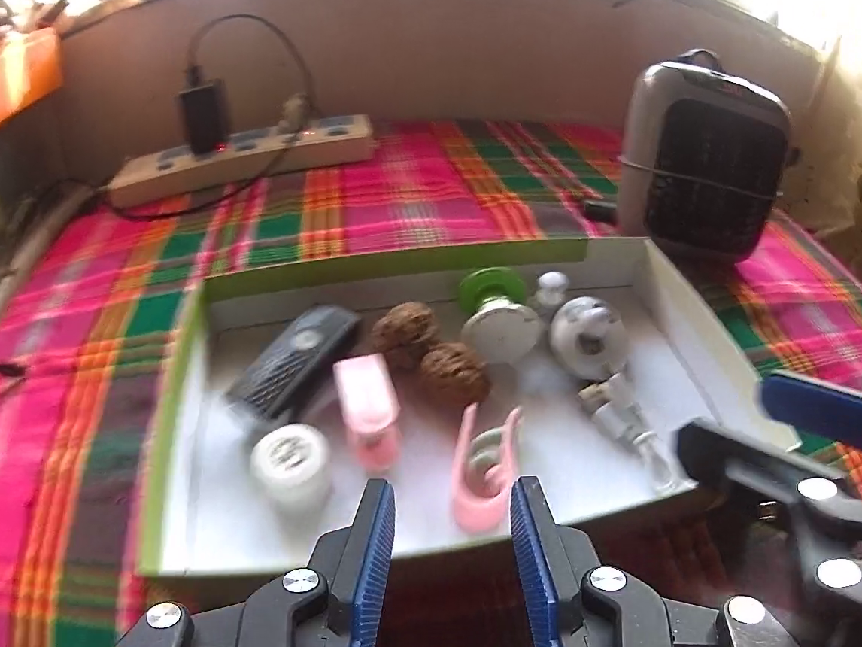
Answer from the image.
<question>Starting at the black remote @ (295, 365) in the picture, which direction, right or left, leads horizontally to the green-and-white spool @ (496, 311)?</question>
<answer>right</answer>
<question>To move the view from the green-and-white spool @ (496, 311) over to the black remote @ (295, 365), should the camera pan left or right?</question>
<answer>left</answer>
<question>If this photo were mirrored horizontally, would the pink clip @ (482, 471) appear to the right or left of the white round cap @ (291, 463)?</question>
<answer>left</answer>
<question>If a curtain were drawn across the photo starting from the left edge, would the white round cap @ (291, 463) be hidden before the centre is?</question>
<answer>yes</answer>
